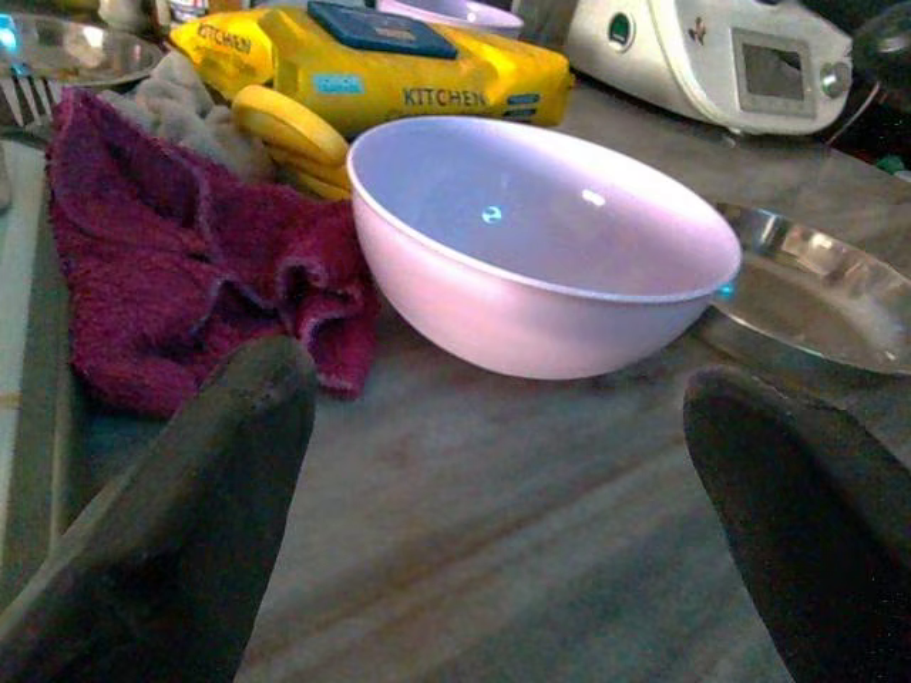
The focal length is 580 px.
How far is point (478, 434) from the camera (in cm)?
18.8
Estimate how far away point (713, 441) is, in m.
0.09
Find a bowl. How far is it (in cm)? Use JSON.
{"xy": [540, 244], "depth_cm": 25.7}
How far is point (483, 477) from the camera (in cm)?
17.5
